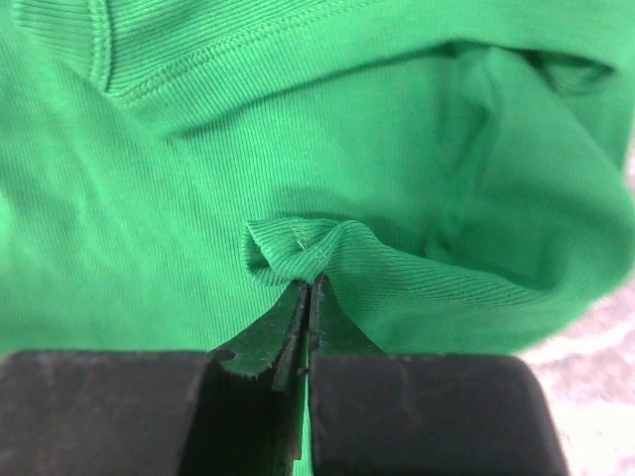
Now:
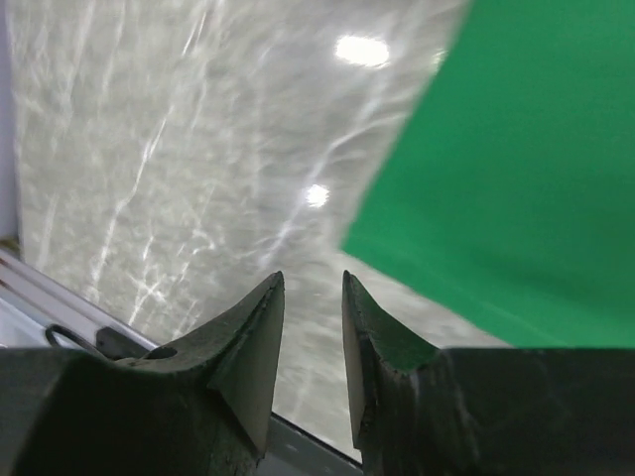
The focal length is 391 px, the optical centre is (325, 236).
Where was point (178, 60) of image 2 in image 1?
out of view
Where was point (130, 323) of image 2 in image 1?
out of view
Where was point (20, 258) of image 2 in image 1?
out of view
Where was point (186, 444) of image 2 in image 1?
on the gripper
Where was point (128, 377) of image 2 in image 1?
on the gripper
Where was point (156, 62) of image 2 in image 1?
out of view
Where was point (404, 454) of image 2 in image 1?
on the gripper
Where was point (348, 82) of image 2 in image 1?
out of view
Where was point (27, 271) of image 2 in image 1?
out of view
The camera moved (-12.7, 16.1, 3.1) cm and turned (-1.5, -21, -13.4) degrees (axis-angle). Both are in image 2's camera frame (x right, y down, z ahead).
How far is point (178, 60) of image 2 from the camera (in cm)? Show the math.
Match in image 1: out of view, so can't triangulate
Estimated depth ≈ 27.8 cm
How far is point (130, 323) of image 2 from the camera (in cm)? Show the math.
Match in image 1: out of view, so can't triangulate
Estimated depth ≈ 37.1 cm
